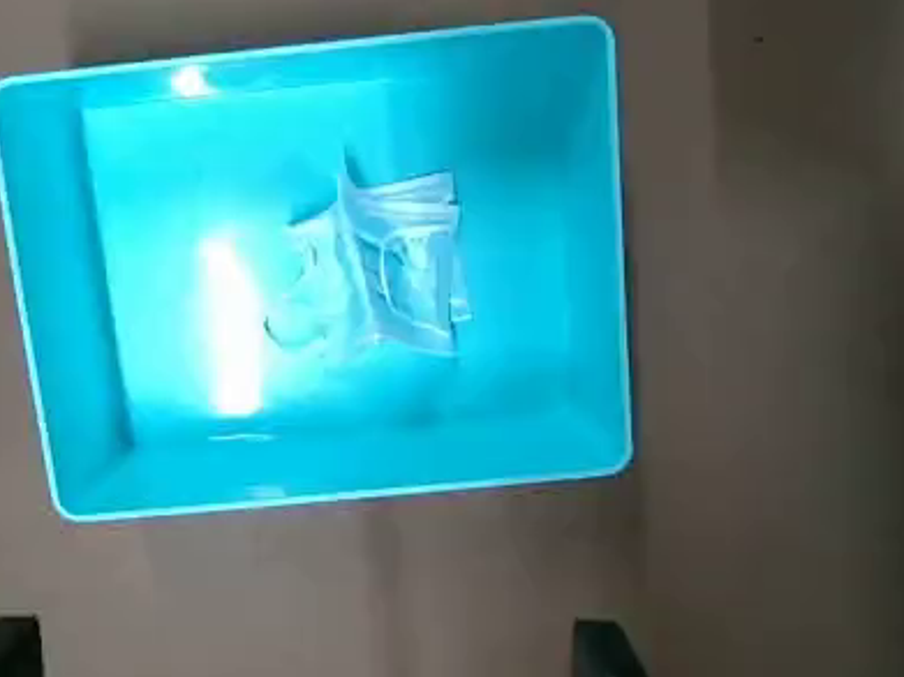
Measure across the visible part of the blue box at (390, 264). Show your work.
Actual size ≈ 32.8 cm
Endpoints: (20, 299), (621, 243)
Size in pixels = √((621 - 20)² + (299 - 243)²) = 604 px
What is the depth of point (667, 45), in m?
0.545
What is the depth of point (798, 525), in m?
0.599
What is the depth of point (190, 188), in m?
0.566
